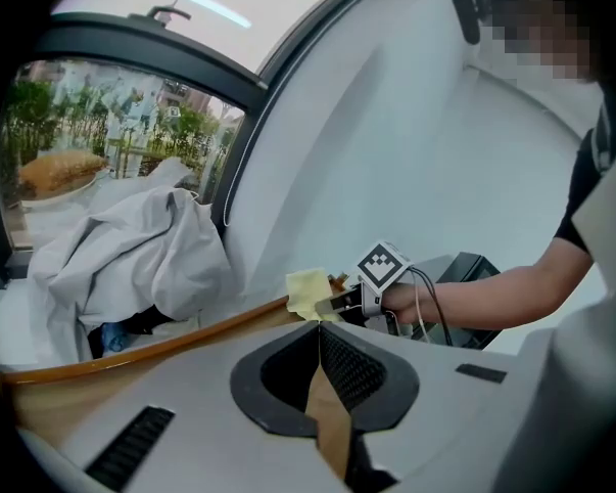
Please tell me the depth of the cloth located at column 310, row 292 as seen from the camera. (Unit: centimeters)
31.3
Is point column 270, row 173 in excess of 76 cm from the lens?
No.
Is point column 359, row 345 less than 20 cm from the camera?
Yes.
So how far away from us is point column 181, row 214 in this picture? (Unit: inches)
12.2
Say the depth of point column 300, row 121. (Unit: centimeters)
32.1
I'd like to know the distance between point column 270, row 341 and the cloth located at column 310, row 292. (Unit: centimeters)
24.1
